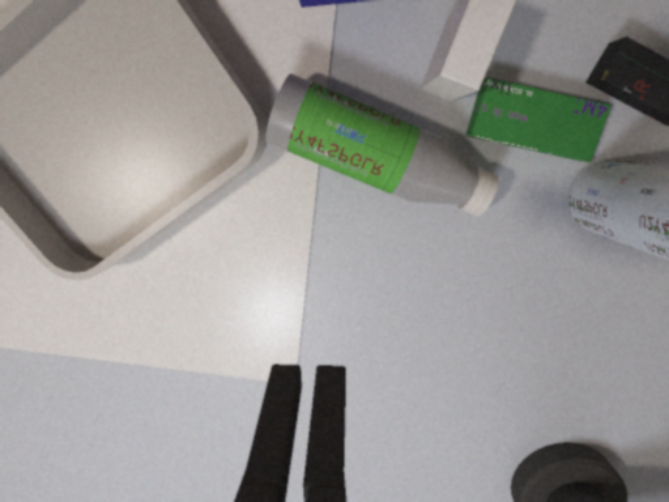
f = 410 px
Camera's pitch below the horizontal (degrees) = 75 degrees
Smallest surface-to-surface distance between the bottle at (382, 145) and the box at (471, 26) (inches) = 1 in
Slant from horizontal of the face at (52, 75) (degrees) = 0 degrees
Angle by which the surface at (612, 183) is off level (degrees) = 90 degrees
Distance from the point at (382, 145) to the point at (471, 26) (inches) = 3 in
